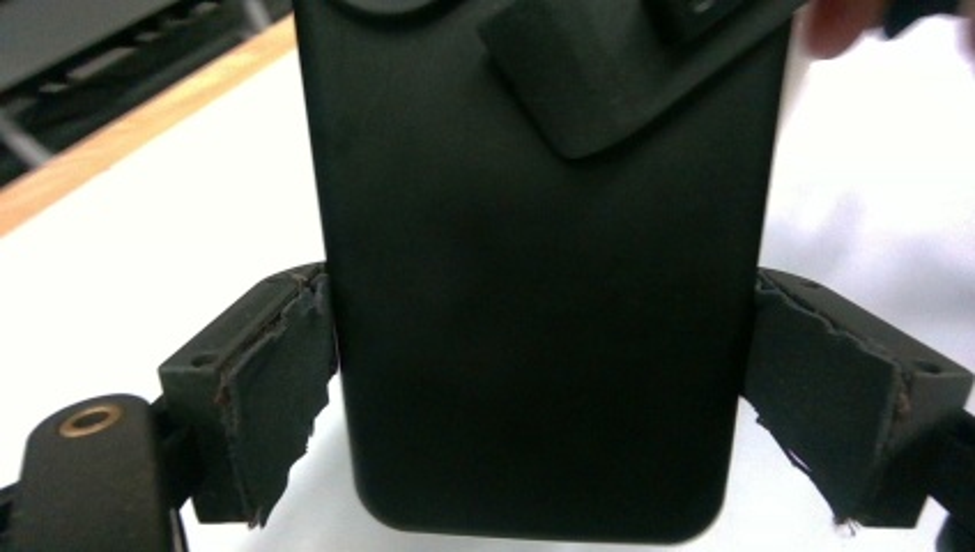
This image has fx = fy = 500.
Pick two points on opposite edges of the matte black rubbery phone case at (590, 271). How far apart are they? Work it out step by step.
Actual size ~ 7.3 cm
Endpoints: (332, 271), (755, 271)
Apparent size = 755 - 332 = 423 px
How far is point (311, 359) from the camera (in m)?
0.087
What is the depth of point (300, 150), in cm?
32.7
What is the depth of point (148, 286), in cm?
27.1
